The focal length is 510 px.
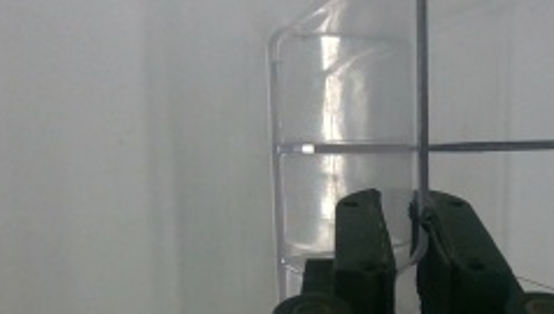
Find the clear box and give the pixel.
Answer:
(510,66)

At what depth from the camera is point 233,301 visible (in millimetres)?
182

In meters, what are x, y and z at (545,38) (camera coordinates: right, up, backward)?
(0.122, 0.054, -0.219)

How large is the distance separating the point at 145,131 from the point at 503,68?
0.149 metres

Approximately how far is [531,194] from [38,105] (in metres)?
0.198

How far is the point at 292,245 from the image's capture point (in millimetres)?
188

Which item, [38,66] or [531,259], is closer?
[38,66]

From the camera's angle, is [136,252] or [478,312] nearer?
[478,312]

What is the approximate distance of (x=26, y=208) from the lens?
0.543ft

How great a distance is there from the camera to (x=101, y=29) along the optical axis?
171 mm

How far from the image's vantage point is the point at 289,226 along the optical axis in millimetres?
188

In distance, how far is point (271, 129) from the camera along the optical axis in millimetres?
185

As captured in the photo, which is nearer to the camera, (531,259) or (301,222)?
(301,222)

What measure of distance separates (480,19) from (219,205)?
0.132 m

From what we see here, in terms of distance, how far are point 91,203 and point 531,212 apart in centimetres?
18.3

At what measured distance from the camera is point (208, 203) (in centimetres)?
18.0

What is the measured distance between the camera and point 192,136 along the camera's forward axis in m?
0.178

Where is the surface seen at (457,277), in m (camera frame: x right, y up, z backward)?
(0.027, -0.018, -0.072)
